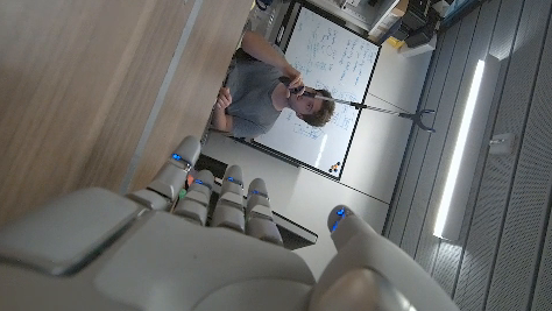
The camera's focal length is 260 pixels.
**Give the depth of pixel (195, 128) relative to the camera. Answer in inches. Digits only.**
17.7

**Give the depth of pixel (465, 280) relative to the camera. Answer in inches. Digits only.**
59.2

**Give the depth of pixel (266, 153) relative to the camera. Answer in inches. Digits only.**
82.3

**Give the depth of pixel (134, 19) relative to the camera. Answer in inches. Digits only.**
7.2

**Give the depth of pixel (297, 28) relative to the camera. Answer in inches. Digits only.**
88.7

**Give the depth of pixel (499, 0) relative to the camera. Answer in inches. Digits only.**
84.5

